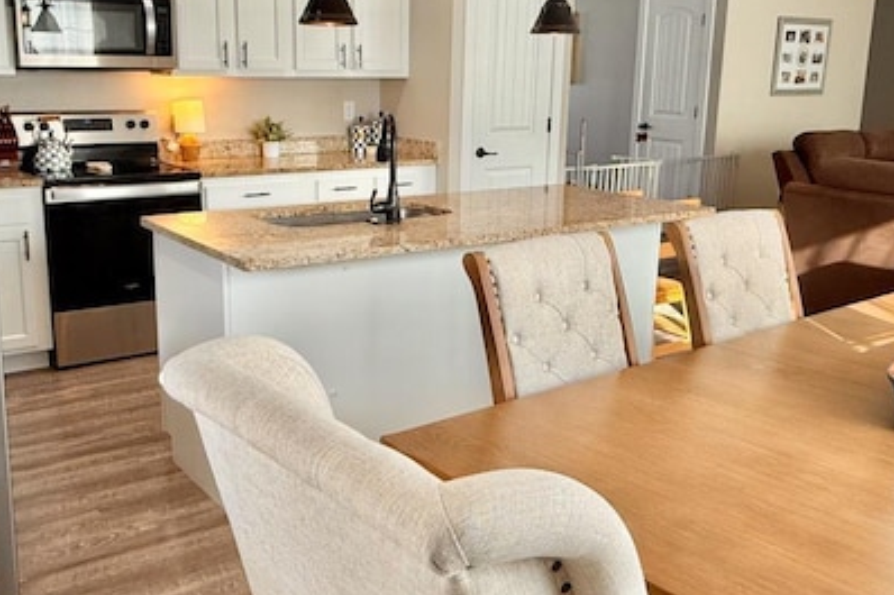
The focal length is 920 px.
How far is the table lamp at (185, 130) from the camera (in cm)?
505.1
